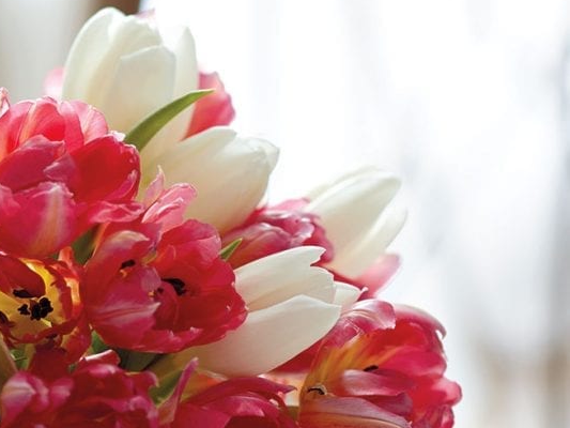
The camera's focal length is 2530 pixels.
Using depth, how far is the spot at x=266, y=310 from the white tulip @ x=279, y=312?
0.2 inches
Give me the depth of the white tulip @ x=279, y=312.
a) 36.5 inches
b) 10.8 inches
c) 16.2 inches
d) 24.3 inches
a
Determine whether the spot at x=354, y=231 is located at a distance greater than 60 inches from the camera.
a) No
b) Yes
a
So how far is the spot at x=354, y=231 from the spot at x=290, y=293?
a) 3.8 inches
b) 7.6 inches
a
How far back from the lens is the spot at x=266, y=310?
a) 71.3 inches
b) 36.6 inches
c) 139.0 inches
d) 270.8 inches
b
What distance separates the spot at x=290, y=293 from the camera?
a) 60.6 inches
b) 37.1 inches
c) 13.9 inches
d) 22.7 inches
b
